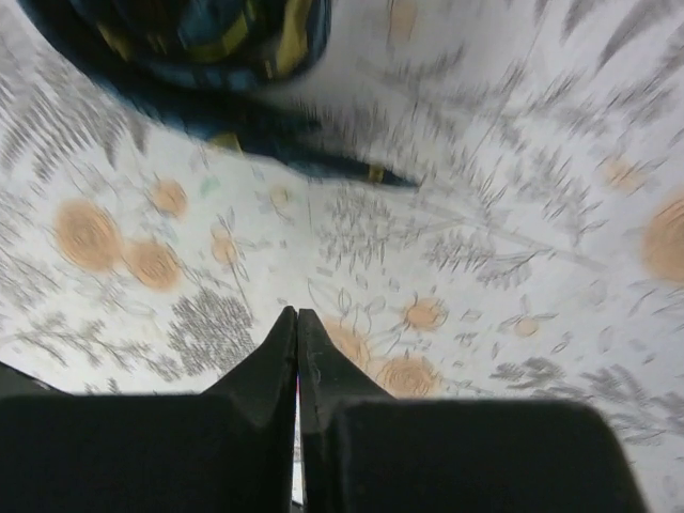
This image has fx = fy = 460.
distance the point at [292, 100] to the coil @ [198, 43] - 5.0cm
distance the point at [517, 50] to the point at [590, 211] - 7.3cm
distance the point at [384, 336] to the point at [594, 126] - 12.9cm
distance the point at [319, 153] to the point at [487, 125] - 7.2cm
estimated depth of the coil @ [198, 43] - 16.5cm
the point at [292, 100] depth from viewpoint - 20.3cm
